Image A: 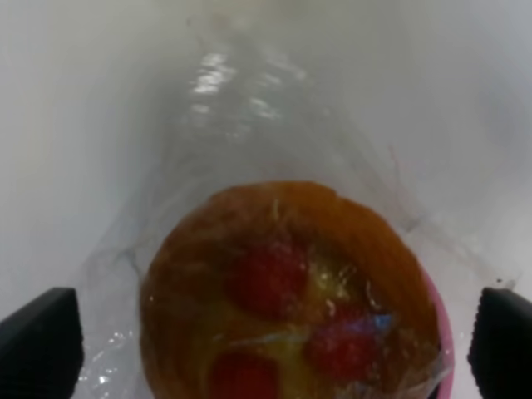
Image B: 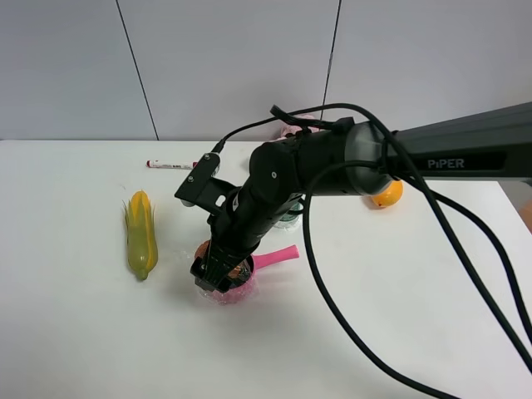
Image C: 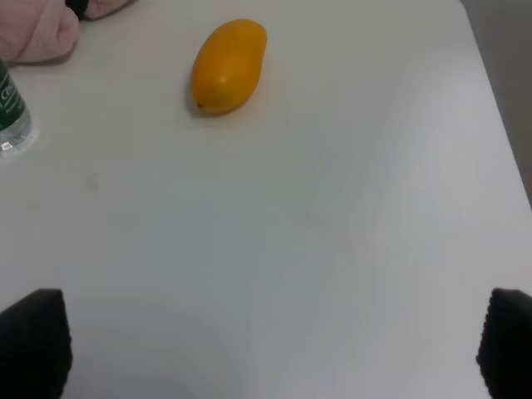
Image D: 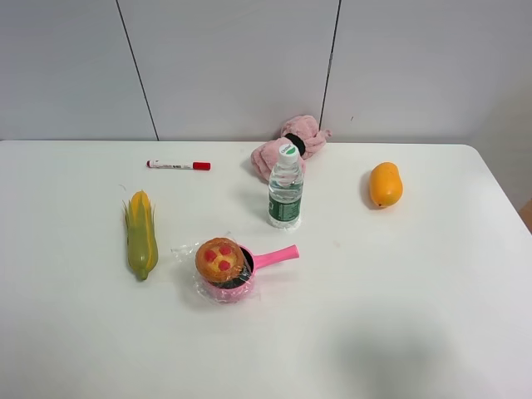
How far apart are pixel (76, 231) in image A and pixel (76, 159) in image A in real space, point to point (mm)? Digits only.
29
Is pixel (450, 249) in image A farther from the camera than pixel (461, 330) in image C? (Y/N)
N
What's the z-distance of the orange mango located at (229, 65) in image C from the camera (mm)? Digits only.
465
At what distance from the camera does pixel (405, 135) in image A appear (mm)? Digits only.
211
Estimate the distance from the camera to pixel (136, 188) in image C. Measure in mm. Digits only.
446
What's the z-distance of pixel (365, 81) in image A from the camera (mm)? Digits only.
213
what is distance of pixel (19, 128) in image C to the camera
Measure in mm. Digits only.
467
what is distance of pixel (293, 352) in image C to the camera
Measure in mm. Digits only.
363
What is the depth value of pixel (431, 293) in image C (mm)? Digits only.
387
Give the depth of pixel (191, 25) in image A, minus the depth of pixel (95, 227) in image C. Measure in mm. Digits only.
-216
